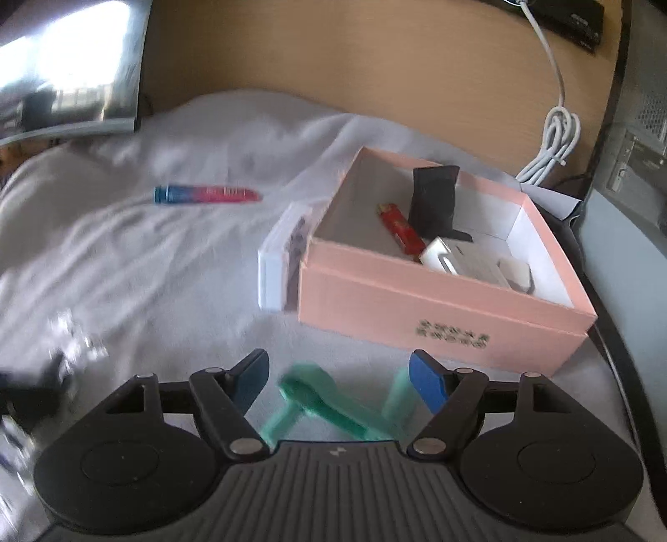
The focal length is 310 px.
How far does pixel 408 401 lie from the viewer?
0.16 metres

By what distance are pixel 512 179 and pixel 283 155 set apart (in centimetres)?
28.3

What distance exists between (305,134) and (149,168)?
0.21 meters

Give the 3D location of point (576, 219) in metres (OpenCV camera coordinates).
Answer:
(0.284, -0.076, 0.280)

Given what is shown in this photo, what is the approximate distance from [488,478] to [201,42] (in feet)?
1.71

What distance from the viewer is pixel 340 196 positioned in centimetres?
23.0

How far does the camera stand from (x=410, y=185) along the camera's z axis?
316mm

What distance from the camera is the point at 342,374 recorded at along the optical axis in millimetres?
177

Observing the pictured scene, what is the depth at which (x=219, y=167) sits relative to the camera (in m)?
0.33

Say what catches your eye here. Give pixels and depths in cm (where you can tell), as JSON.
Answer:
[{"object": "pink box", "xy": [442, 308], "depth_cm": 16.9}, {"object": "green clip", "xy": [334, 407]}]

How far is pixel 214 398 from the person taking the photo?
0.246 feet

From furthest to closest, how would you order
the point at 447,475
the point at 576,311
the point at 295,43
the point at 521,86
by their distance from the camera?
the point at 295,43 → the point at 521,86 → the point at 576,311 → the point at 447,475

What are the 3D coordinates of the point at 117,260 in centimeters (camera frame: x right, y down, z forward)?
(-18.9, -2.0, 21.8)

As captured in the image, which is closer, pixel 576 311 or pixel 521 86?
pixel 576 311

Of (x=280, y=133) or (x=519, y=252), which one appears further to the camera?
(x=280, y=133)

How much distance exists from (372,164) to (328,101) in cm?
12.9

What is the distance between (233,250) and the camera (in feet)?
0.82

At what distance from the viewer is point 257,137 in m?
0.32
